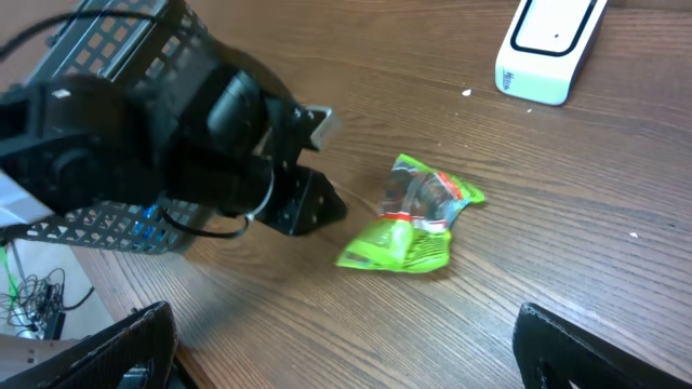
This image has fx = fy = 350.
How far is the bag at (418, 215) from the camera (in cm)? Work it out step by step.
True size ≈ 14.1 cm
Edges: (387, 271), (443, 173)
Apparent size = √((443 - 387)² + (271 - 173)²) = 113 px
Distance from the camera = focal length · true size / apparent size = 350 · 14.1 / 113 = 43.7 cm
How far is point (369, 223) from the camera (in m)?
0.495
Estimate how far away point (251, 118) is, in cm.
24.3
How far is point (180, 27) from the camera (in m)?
0.462
